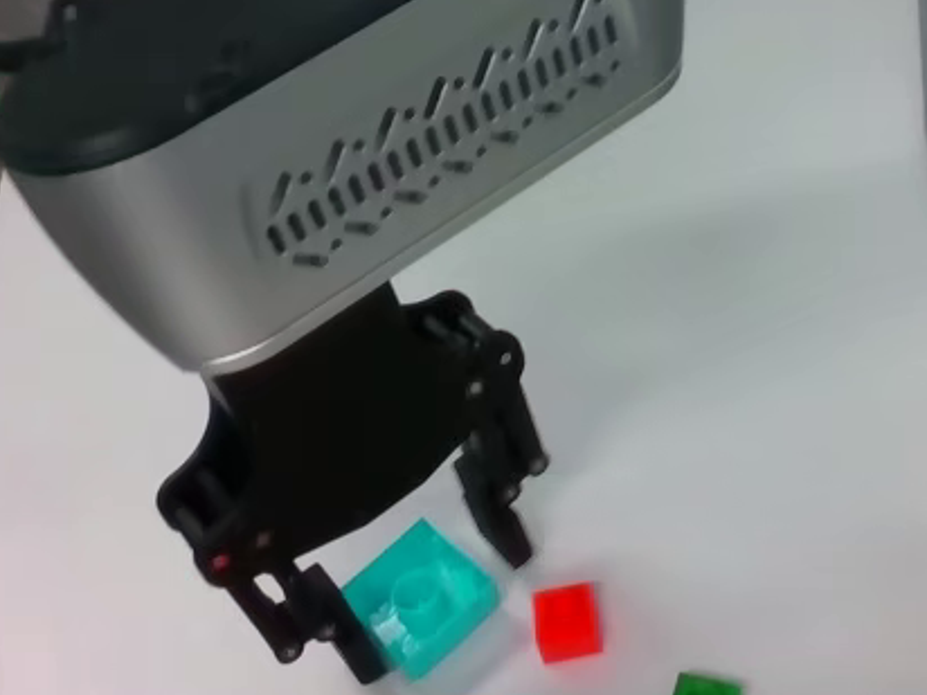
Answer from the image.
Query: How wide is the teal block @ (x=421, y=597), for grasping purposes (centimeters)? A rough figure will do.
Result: Roughly 3 centimeters.
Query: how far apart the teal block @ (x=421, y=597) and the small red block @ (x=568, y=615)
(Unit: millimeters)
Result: Roughly 39 millimeters.
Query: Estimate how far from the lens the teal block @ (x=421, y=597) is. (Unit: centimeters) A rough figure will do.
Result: Roughly 36 centimeters.
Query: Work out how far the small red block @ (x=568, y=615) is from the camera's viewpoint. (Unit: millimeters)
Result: Roughly 347 millimeters.
